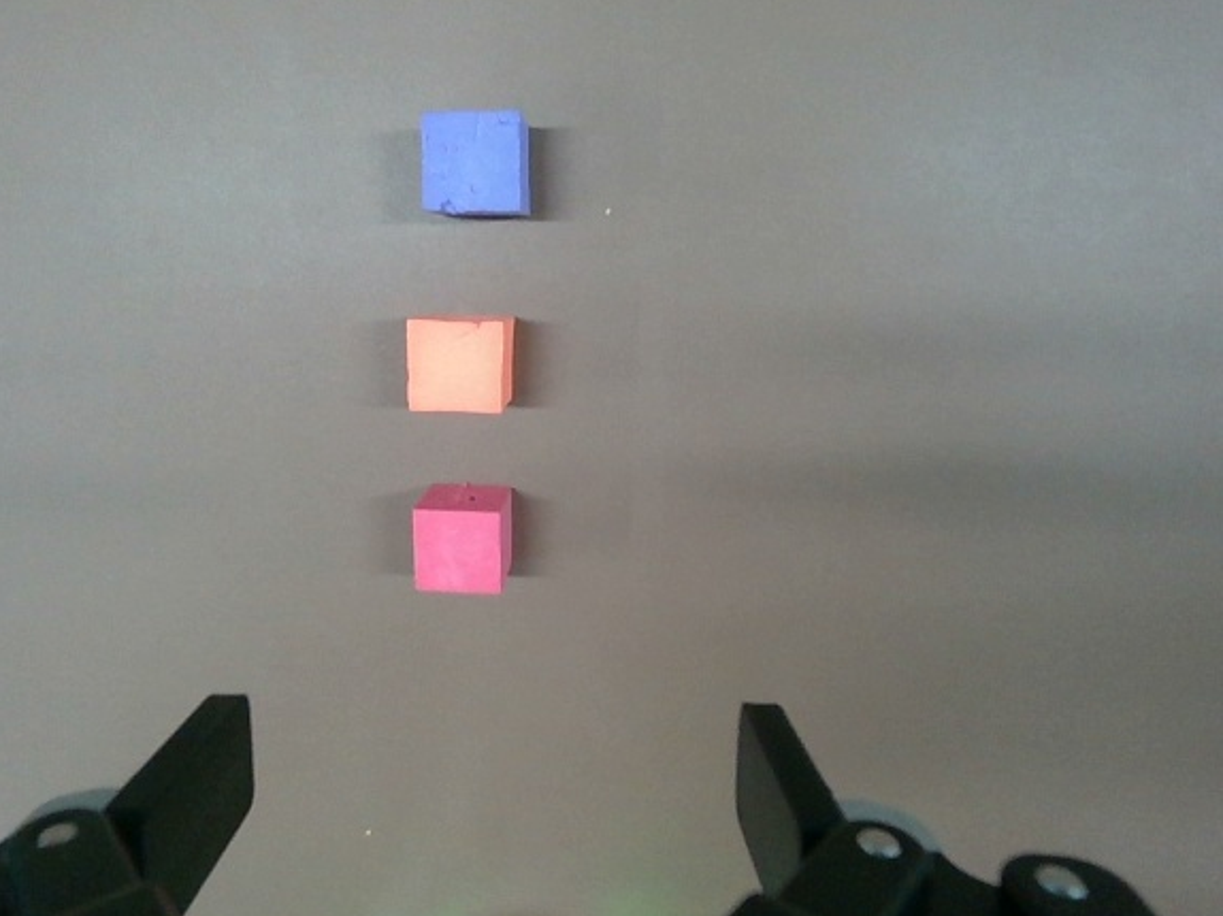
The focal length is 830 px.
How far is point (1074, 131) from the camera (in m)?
0.524
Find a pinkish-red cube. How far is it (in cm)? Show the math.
Location: (461, 540)
Opposite edges: (462, 484), (462, 593)
Span in the image = 593 - 484 = 109 px
Real span: about 7.8 cm
Depth = focal length * real span / span in the image = 830 * 7.8 / 109 = 59.4 cm
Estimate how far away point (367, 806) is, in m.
0.673
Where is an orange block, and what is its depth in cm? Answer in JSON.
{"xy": [459, 365], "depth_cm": 52.9}
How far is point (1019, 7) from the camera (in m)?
0.511
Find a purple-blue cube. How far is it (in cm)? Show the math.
Location: (476, 165)
Opposite edges: (420, 164), (529, 164)
Span in the image = 529 - 420 = 109 px
Real span: about 6.7 cm
Depth = focal length * real span / span in the image = 830 * 6.7 / 109 = 51.0 cm
